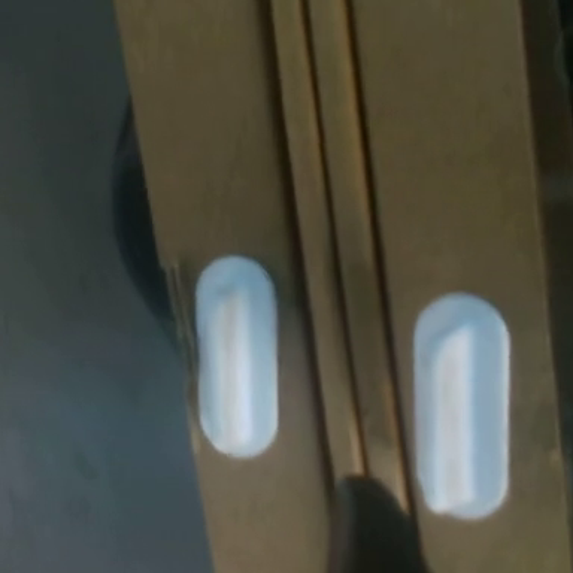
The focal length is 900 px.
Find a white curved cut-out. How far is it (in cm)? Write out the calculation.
Position in the image: (463, 342)
Endpoints: (461, 293), (461, 518)
Span in the image = 518 - 293 = 225 px
True span ≈ 3.9 cm
Depth = focal length · true span / span in the image = 900 · 3.9 / 225 = 15.6 cm
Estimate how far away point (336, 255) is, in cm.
15.8
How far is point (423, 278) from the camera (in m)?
0.153
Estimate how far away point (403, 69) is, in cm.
14.5
